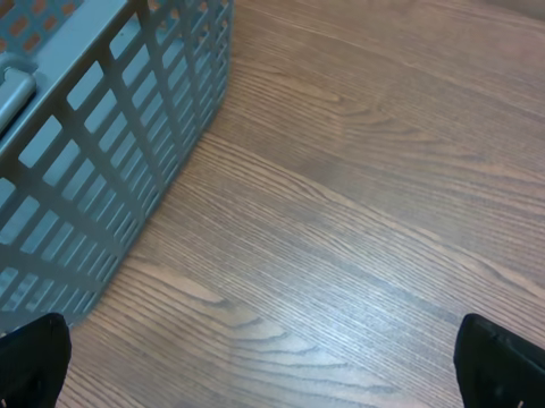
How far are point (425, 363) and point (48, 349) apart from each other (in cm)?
36.1

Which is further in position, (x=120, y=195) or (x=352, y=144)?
(x=352, y=144)

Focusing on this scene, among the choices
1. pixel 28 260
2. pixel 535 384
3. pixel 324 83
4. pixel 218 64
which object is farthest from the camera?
pixel 324 83

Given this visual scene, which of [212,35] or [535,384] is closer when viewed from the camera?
[535,384]

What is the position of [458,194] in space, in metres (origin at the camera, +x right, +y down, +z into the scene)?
(0.210, -0.011, 0.426)

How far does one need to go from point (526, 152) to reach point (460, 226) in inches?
5.32

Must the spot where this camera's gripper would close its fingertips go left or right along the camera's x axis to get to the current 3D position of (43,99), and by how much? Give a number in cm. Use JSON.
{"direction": "left", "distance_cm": 8.6}

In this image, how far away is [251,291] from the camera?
0.376 metres

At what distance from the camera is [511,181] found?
1.427 feet

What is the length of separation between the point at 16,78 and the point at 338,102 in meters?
0.383

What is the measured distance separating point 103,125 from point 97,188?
4.9cm

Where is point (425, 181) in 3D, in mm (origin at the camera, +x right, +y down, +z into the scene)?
(174, -25, 430)

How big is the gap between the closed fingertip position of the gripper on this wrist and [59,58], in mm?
137

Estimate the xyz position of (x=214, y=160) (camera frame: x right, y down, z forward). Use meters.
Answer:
(-0.068, -0.051, 0.427)

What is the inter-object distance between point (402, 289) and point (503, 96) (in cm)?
29.2

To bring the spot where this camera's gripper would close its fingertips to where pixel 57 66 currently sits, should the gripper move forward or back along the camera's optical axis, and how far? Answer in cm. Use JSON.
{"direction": "forward", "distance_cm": 5.2}

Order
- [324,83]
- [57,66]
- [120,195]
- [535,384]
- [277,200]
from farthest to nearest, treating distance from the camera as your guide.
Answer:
[324,83], [277,200], [120,195], [57,66], [535,384]

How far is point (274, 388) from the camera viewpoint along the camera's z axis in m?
0.346

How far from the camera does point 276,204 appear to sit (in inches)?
16.19

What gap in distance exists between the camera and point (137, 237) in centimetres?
38.6

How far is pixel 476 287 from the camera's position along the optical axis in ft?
1.276

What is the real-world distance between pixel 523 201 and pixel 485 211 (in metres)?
0.049

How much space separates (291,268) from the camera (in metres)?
0.387

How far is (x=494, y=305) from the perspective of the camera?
1.257 ft

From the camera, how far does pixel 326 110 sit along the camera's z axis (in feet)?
1.505

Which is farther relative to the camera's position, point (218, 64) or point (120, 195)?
point (218, 64)

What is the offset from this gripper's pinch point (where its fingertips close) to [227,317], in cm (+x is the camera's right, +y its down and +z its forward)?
(-4.0, 8.0, 27.1)
